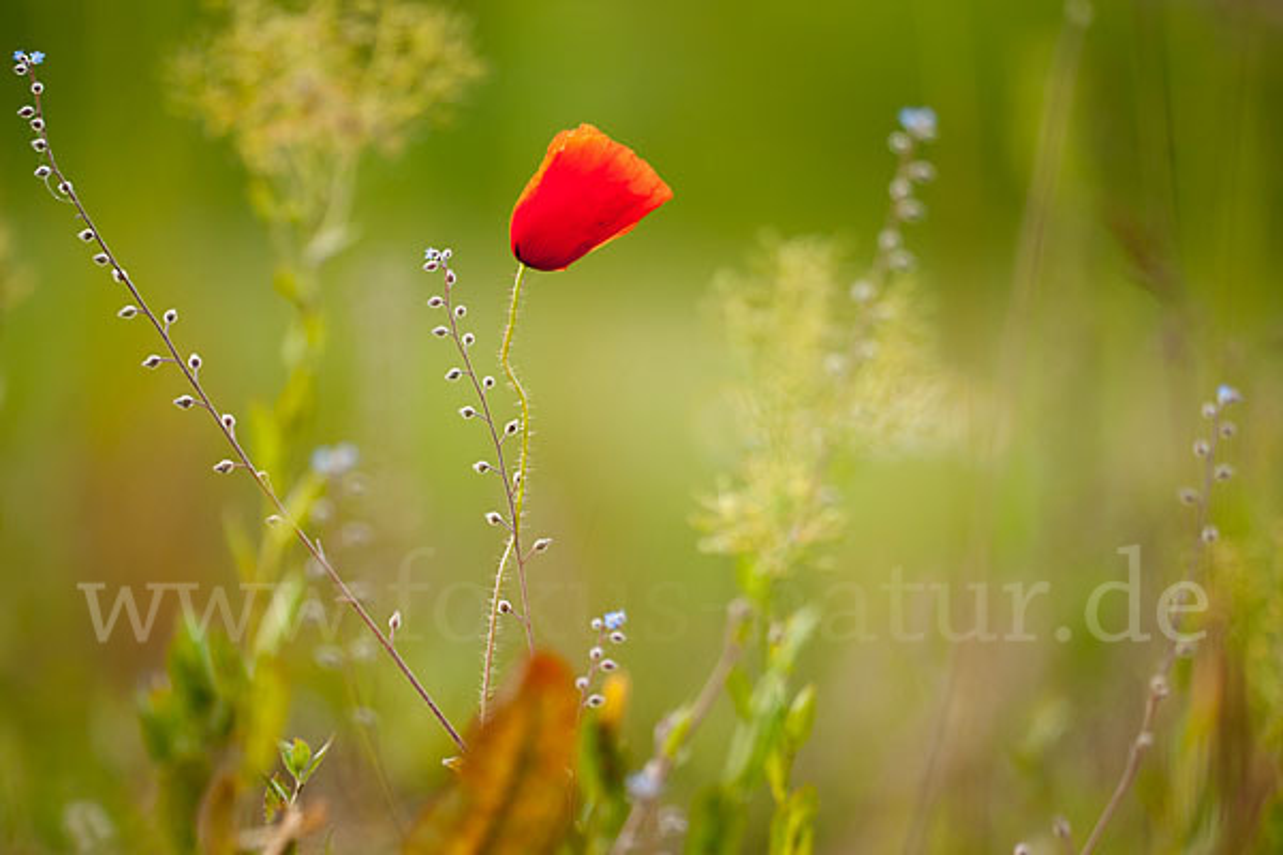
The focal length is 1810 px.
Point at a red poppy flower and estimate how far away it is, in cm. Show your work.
Position in the image: (582, 199)
Edges: (514, 251), (638, 157)
Size in the image = √((638 - 514)² + (251 - 157)²) = 156 px
Physical size ≈ 3.8 cm
Distance from the camera = focal length × physical size / size in the image = 1810 × 3.8 / 156 = 44.1 cm
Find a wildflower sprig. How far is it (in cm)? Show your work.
Position in the image: (193, 372)
Edges: (20, 52), (456, 744)
Size in the image = √((456 - 20)² + (744 - 52)²) = 818 px
Physical size ≈ 20.2 cm
Distance from the camera = focal length × physical size / size in the image = 1810 × 20.2 / 818 = 44.7 cm
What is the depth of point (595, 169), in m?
0.433
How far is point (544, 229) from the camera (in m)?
0.437
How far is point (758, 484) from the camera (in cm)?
57.0
